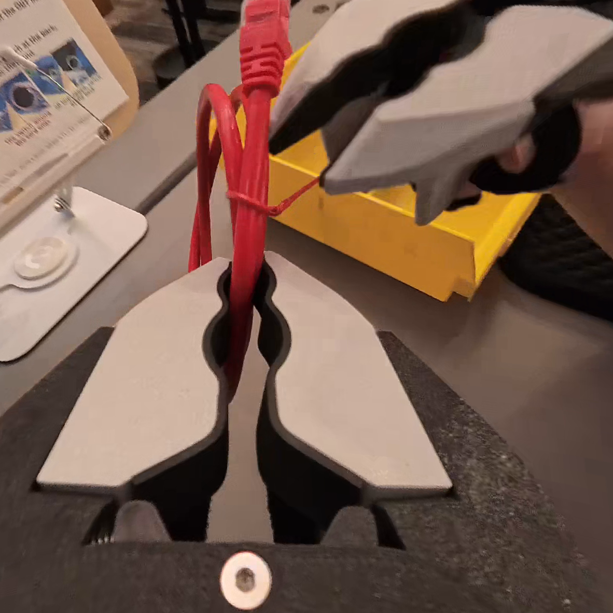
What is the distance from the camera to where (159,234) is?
0.47 metres

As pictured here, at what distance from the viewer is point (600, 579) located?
29.7 cm

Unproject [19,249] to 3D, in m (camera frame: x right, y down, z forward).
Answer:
(-0.350, -0.071, 0.460)

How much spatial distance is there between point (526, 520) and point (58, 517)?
0.07 meters

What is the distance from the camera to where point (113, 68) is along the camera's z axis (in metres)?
0.36

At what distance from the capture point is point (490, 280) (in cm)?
42.1

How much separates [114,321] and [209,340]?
368 millimetres

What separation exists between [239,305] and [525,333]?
343mm

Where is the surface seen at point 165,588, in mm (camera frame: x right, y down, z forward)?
(-17, 32, 48)

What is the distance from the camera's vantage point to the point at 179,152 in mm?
556

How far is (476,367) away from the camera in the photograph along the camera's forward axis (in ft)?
1.23

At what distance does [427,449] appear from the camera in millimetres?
74

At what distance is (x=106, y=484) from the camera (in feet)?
0.20

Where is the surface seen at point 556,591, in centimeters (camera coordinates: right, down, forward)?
(3.0, 3.5, 5.9)

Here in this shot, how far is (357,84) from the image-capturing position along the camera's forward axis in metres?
0.14
